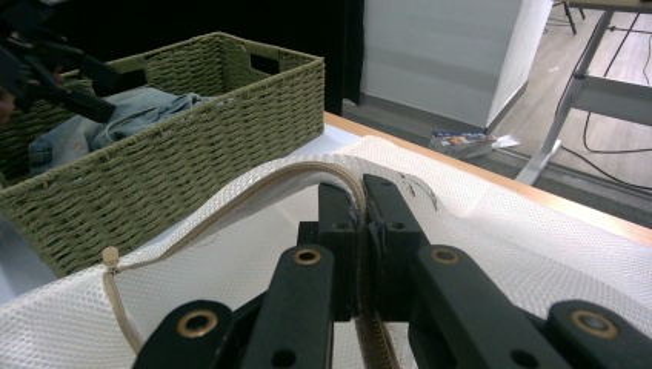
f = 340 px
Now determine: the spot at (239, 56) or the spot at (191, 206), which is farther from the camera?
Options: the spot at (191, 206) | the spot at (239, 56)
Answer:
the spot at (239, 56)
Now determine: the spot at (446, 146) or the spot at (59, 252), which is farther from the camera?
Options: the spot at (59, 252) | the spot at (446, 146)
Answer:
the spot at (446, 146)
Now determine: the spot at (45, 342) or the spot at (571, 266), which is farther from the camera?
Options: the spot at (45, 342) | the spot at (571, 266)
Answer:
the spot at (571, 266)
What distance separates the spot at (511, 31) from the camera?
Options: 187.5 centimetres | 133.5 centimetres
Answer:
133.5 centimetres
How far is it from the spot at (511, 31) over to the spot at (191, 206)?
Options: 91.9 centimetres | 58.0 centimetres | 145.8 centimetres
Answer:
145.8 centimetres
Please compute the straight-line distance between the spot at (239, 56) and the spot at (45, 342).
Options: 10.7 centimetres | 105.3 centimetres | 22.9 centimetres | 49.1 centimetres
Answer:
49.1 centimetres
